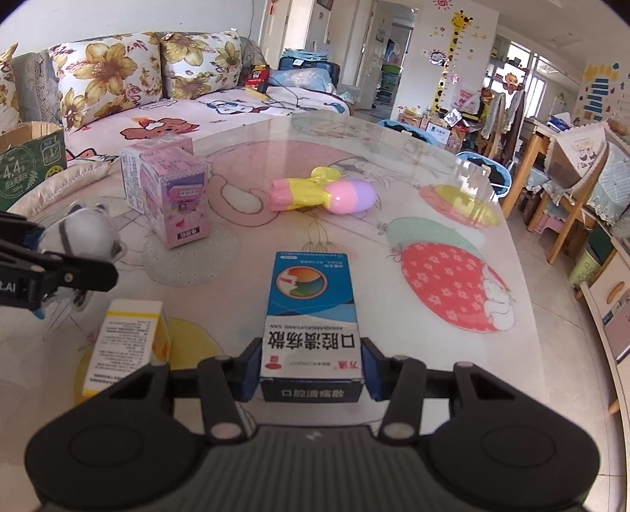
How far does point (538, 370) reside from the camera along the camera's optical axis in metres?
0.19

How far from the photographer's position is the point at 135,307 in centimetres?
13.3

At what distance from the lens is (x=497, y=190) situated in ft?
2.73

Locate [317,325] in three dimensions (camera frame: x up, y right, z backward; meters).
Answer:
(-0.022, 0.002, -0.132)

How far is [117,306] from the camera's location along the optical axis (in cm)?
13.0

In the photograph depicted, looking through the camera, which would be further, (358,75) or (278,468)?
(358,75)

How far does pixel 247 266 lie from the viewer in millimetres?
225

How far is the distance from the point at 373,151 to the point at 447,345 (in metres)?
0.46

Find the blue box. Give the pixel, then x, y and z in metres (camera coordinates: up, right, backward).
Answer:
[310, 311], at (-0.017, -0.001, -0.138)

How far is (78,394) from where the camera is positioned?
4.61 inches

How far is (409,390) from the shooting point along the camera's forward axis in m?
0.07

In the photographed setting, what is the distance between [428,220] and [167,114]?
96.3 centimetres

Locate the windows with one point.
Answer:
(524, 63)

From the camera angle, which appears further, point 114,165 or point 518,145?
point 518,145

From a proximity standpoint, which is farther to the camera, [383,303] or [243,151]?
[243,151]

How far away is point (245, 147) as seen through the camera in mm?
439

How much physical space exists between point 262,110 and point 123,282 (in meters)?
1.10

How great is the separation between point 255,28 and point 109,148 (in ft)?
5.26

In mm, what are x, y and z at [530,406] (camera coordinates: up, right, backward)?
(-33, 55, -53)
